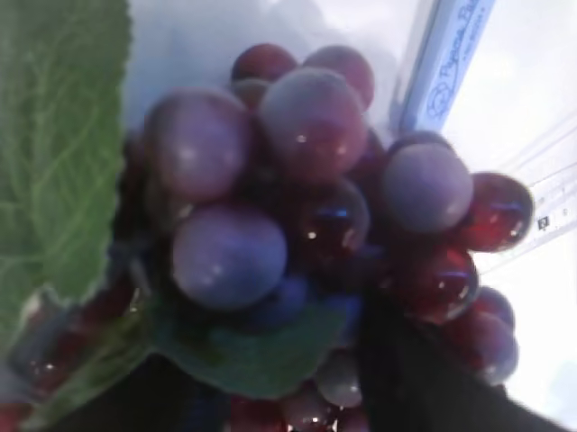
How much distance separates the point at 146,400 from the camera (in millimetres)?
70

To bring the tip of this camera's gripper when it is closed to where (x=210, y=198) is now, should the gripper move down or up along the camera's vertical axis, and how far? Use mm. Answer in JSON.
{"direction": "up", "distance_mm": 32}

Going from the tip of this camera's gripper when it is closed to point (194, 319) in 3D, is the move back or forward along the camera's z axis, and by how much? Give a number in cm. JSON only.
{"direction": "back", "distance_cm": 3.2}

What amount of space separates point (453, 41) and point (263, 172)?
81 millimetres

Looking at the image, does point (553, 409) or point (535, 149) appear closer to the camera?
point (535, 149)

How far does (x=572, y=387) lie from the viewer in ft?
0.803

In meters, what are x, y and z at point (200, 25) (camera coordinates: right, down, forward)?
(-0.022, -0.043, 0.110)

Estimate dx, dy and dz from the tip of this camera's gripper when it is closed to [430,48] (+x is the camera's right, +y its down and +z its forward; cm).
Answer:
(4.1, -7.8, 1.5)

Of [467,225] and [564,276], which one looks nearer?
[467,225]

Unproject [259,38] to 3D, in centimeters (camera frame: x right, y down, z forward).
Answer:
(-0.8, -4.3, 11.7)

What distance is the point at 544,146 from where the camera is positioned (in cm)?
17.1

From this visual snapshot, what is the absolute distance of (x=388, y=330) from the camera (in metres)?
0.093

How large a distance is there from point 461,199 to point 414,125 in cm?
5.4

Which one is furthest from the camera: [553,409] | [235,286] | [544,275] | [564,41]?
[553,409]

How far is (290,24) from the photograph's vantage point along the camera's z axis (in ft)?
0.389

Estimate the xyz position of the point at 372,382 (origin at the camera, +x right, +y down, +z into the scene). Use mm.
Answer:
(19, 41, 101)

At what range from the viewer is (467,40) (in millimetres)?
136

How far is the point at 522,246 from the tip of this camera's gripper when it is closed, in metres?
0.114

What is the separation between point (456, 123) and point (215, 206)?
102 mm

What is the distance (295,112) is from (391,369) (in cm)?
5.3

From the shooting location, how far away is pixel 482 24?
5.36 inches

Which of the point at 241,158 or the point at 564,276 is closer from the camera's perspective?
the point at 241,158

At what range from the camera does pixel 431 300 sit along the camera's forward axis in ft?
0.320

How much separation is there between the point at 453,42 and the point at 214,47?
72 mm

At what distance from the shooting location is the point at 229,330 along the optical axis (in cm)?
8.8

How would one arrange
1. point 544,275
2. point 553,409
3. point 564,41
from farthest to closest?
point 553,409, point 544,275, point 564,41
